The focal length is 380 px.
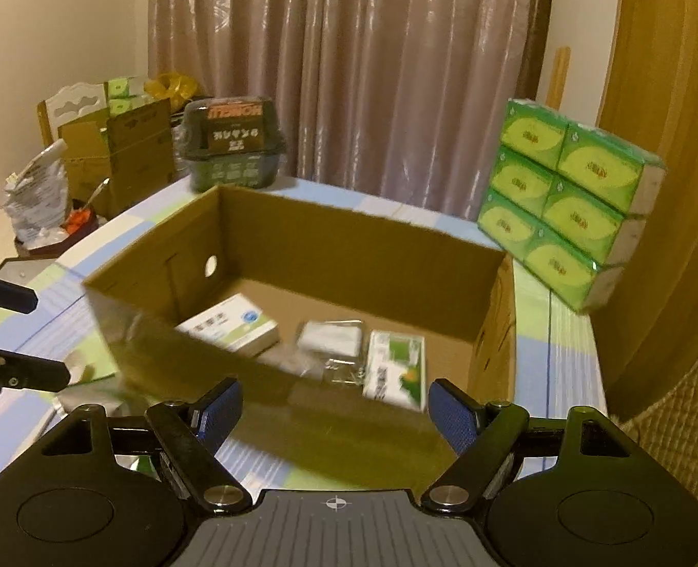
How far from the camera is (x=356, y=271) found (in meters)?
0.425

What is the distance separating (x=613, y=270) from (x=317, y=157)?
1.371m

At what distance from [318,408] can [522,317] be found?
0.356 m

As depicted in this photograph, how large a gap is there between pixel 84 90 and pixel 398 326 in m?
1.621

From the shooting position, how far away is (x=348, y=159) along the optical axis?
5.252 ft

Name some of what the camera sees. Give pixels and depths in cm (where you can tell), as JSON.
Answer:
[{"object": "clear-wrapped white packet", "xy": [332, 341]}, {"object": "white medicine carton", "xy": [229, 326], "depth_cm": 38.2}, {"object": "cardboard box", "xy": [368, 251], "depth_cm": 40.6}, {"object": "green-and-white carton", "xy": [396, 369], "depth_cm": 35.3}]

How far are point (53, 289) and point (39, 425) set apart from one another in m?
0.247

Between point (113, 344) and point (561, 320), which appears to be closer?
point (113, 344)

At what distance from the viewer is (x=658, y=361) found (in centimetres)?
67.5

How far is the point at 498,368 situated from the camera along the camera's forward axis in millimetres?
258

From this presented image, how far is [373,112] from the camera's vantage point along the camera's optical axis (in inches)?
57.07

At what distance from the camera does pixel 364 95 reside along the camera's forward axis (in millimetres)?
1409

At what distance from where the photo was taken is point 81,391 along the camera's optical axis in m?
0.279

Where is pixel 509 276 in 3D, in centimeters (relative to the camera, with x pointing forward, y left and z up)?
(31.5, -14.0, 0.7)

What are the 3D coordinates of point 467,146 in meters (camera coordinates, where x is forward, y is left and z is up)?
(1.371, -0.459, 0.528)

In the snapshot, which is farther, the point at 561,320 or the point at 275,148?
the point at 275,148

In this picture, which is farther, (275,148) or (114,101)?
(114,101)

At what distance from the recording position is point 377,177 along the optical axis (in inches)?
62.92
